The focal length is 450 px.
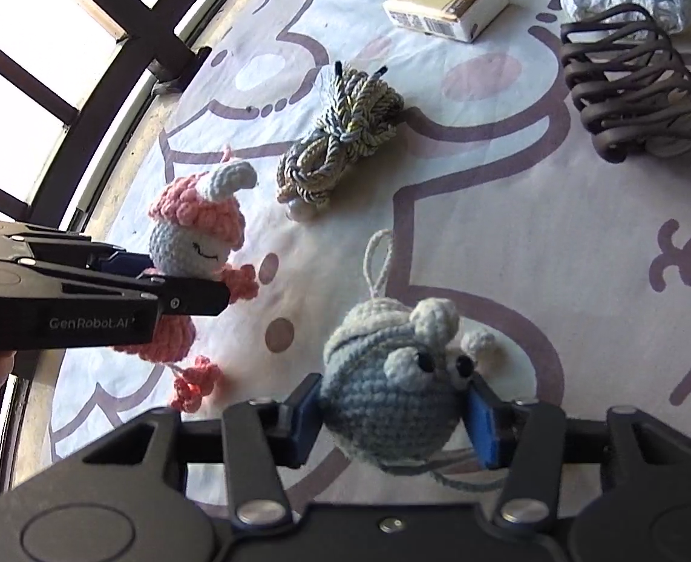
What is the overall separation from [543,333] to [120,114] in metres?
0.636

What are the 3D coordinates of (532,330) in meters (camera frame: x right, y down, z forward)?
(0.082, 0.022, 0.186)

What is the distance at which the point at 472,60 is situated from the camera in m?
0.254

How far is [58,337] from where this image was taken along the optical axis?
12.7cm

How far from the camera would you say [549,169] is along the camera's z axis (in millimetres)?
207

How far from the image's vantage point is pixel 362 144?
239 millimetres

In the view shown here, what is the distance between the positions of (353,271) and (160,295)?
0.339ft

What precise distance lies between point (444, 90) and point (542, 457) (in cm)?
24.1

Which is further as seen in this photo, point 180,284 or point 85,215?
point 85,215

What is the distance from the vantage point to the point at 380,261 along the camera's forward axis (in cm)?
23.5

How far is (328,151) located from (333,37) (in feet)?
0.537

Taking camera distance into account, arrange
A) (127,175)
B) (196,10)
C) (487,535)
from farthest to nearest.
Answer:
(196,10) > (127,175) > (487,535)

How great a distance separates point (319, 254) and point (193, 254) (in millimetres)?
75

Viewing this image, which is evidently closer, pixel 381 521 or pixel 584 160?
pixel 381 521

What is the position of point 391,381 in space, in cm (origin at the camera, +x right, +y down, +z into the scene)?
(1.2, 2.6, 11.7)

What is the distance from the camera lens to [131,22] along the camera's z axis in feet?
1.530

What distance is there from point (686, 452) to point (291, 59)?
0.379 metres

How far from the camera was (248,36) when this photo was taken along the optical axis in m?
0.414

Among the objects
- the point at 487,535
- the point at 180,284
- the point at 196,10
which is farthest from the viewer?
the point at 196,10

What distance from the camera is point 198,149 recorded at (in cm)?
36.9

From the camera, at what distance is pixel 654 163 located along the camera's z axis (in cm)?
17.9

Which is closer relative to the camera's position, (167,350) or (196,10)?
(167,350)

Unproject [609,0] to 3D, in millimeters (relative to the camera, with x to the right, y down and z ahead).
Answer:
(146, -162, 188)
